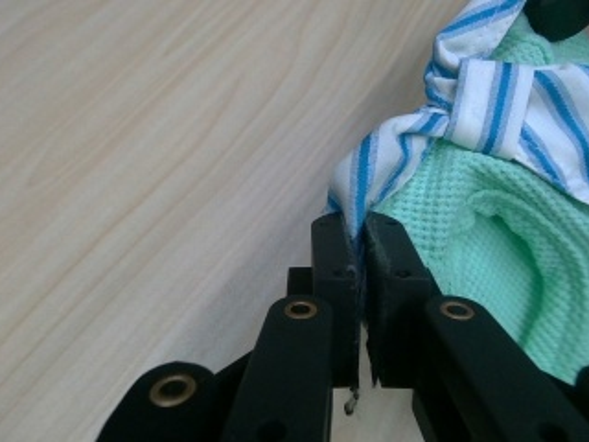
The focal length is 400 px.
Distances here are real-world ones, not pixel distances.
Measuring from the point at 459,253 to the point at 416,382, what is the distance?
0.273ft

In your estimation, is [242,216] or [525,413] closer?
[525,413]

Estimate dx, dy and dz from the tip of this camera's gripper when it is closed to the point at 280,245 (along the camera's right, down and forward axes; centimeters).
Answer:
(-2.2, 0.4, 6.9)

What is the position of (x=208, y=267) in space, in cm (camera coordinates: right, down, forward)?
(-3.7, 2.1, 17.9)

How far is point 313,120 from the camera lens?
0.209 meters

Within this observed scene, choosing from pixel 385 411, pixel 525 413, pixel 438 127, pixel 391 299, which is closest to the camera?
pixel 525 413

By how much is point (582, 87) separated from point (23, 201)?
237 millimetres

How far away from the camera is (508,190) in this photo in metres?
0.131

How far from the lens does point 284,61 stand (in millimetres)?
227

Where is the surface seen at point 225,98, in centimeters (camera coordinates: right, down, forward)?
(-3.7, -6.6, 21.9)

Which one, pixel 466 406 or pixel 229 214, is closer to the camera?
pixel 466 406

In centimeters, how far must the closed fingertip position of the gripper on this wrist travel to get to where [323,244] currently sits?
2.1

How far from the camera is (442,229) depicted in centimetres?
12.3

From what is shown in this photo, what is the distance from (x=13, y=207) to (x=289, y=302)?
0.602ft

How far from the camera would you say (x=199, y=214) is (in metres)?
0.191

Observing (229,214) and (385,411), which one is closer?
(385,411)

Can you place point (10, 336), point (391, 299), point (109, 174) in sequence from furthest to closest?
point (109, 174), point (10, 336), point (391, 299)

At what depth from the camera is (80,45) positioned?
0.794ft

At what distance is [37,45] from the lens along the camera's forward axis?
0.801 feet

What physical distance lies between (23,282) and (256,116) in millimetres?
133

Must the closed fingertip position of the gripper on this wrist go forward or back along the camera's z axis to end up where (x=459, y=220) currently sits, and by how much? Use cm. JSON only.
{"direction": "forward", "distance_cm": 2.3}

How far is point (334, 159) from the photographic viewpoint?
199 mm

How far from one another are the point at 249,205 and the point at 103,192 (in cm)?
7.2

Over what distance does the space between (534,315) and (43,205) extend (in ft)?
0.738

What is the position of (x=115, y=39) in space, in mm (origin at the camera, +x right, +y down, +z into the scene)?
(-106, -108, 242)

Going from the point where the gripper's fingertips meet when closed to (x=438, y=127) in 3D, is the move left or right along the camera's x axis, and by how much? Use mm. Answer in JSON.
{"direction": "right", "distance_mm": 28}

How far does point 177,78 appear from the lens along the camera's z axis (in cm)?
22.7
